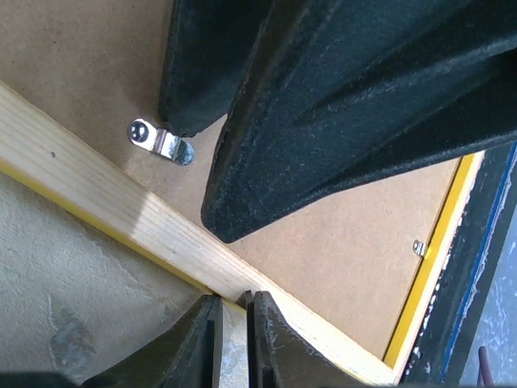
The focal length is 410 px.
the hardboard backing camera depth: 11 centimeters
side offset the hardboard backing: Left 4 centimeters
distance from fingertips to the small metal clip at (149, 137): 6 centimeters
